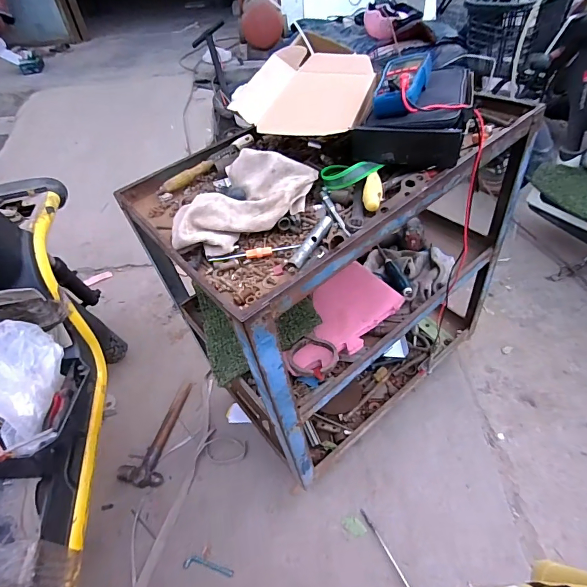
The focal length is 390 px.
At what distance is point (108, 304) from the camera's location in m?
1.495

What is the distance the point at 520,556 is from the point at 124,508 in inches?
35.62

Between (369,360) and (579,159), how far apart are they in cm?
108.9

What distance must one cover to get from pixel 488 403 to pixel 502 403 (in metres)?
0.040

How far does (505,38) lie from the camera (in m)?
1.179

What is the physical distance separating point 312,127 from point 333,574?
0.896 m

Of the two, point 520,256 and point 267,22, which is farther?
point 267,22

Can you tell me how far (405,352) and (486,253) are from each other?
1.080 feet

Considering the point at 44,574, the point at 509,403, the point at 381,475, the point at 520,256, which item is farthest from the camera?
the point at 520,256

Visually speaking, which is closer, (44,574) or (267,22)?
(44,574)

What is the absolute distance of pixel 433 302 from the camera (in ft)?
2.654

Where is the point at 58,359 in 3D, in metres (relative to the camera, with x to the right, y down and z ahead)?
(-0.426, 0.119, 0.707)

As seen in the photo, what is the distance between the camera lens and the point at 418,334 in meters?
1.084

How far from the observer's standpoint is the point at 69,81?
2214 millimetres

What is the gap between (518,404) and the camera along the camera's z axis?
1.059 metres

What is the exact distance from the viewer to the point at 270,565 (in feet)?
2.831

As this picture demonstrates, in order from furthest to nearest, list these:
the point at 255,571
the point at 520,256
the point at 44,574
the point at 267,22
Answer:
the point at 267,22
the point at 520,256
the point at 255,571
the point at 44,574

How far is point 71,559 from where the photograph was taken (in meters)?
0.655

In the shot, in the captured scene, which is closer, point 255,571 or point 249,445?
point 255,571

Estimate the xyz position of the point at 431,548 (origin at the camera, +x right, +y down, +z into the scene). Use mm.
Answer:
(301, 556, 849)

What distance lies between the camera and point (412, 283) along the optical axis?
0.829 meters

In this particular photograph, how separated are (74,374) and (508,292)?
129.5 centimetres

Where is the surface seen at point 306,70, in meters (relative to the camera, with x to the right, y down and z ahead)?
(0.025, -0.415, 0.725)
